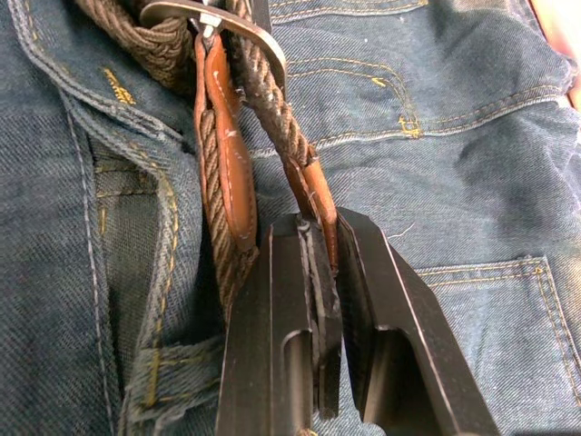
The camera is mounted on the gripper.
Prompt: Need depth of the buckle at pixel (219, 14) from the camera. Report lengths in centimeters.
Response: 8.5cm

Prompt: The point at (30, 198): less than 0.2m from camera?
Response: Yes

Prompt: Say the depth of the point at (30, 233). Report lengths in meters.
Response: 0.092m

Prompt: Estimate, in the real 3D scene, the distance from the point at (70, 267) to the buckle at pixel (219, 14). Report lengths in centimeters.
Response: 7.4cm

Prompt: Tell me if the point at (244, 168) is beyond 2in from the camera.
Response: Yes

